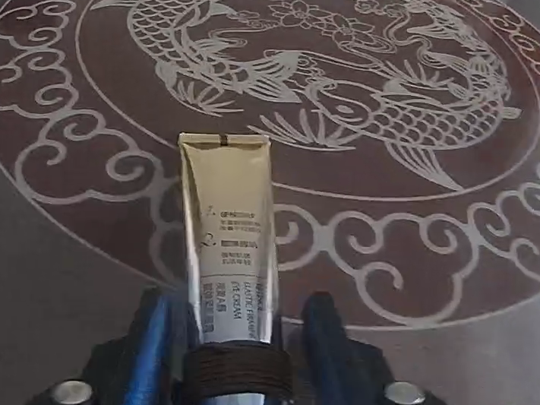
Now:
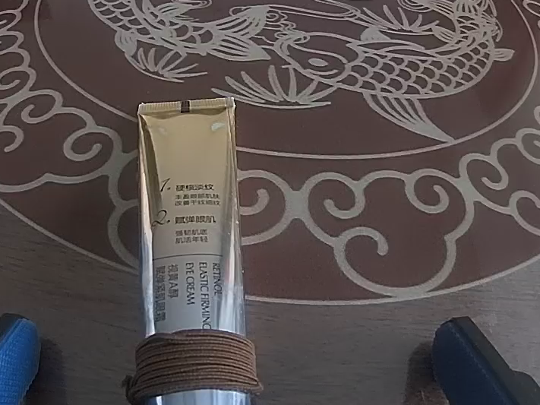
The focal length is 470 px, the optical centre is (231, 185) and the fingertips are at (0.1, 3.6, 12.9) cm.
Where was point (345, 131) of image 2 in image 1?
[367, 175]
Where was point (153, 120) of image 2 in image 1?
[194, 150]
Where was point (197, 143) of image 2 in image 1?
[235, 174]
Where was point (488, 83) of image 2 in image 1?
[496, 139]
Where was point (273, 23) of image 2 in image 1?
[303, 68]
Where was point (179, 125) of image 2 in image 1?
[218, 157]
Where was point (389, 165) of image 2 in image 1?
[405, 208]
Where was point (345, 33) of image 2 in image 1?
[369, 84]
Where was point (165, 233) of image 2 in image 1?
[211, 254]
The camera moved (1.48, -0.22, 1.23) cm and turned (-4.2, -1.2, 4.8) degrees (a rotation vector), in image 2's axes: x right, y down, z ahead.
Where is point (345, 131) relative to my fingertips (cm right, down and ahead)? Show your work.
In image 1: (367, 175)
Lens distortion: small
With the camera's turn undone = (367, 175) rotated by (4.2, 1.2, -4.8) degrees = (376, 128)
Disparity in x = 376 - 345 = 31 px
Pixels from centre = 376 - 231 = 145 px
Depth = (focal length * move right - pixels from centre * move ahead) / disparity = (470 * 1.48 - 145 * 1.23) / 31 = (695.6 - 178.35) / 31 = 517.25 / 31 = 16.7 cm
Right of the camera = (x - centre x) * depth / focal length = (345 - 231) * 16.7 / 470 = 4.1 cm
Down from the camera = (y - centre y) * depth / focal length = (131 - 185) * 16.7 / 470 = -1.9 cm
From the fingertips = (right, down, depth) - fingertips = (4.1, -1.9, 16.7) - (0.1, 3.6, 12.9) = (4.0, -5.5, 3.8) cm
If I closed now, would that point be between the fingertips? no
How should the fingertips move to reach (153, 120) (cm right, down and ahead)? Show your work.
In image 1: (194, 150)
Lens distortion: small
With the camera's turn undone = (194, 150) rotated by (4.2, 1.2, -4.8) degrees = (199, 118)
Disparity in x = 199 - 153 = 46 px
Pixels from centre = 199 - 231 = -32 px
Depth = (focal length * move right - pixels from centre * move ahead) / disparity = (470 * 1.48 - (-32) * 1.23) / 46 = (695.6 - (-39.36)) / 46 = 734.96 / 46 = 16.0 cm
Right of the camera = (x - centre x) * depth / focal length = (153 - 231) * 16.0 / 470 = -2.7 cm
Down from the camera = (y - centre y) * depth / focal length = (120 - 185) * 16.0 / 470 = -2.2 cm
From the fingertips = (right, down, depth) - fingertips = (-2.7, -2.2, 16.0) - (0.1, 3.6, 12.9) = (-2.8, -5.8, 3.1) cm
If I closed now, would that point be between the fingertips? no
